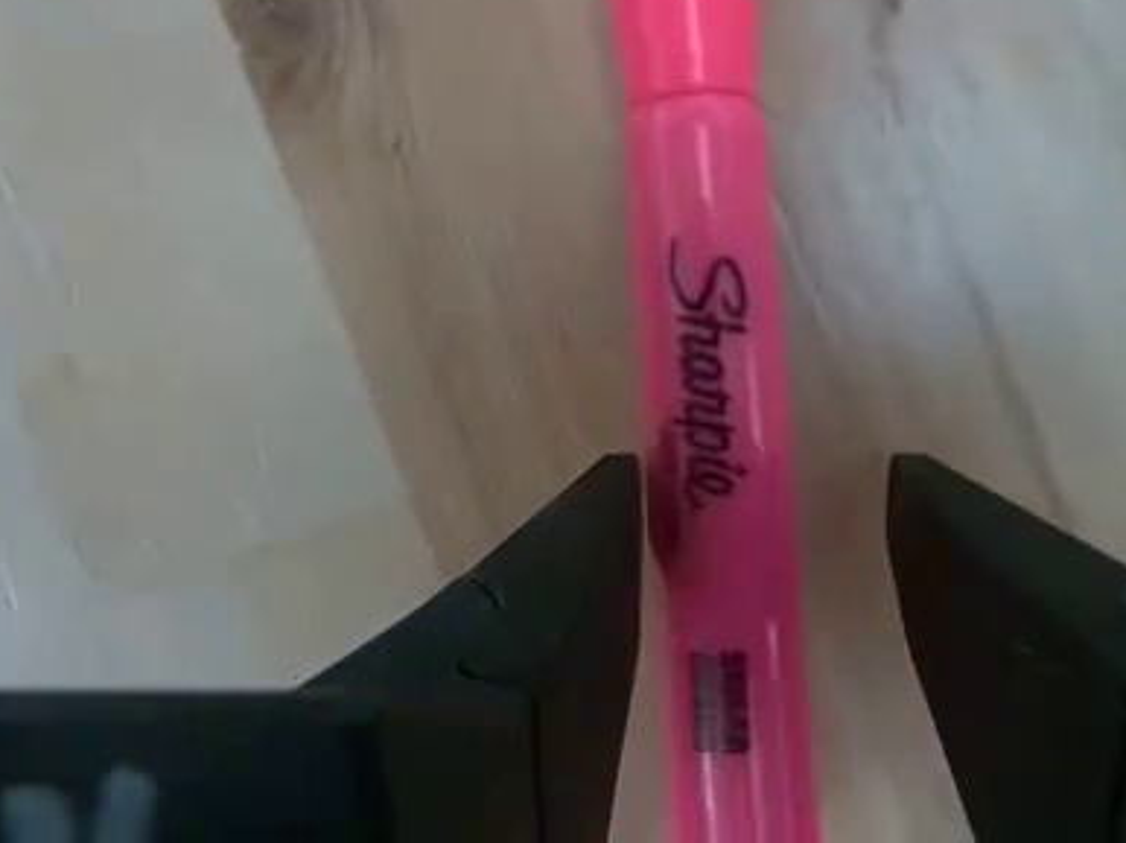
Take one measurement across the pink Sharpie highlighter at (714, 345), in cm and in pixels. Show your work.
Actual span ≈ 1.6 cm
Edge pixels: (639, 351), (782, 341)
Apparent span = √((782 − 639)² + (351 − 341)²) = 143 px
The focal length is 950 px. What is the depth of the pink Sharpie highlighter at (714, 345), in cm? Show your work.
Depth = focal length × actual span / apparent span = 950 × 1.6 / 143 = 10.6 cm
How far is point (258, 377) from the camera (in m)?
0.119
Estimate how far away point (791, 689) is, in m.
0.105
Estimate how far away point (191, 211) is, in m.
0.118
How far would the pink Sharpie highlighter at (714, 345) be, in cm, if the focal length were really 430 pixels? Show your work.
Depth = focal length × actual span / apparent span = 430 × 1.6 / 143 = 4.8 cm
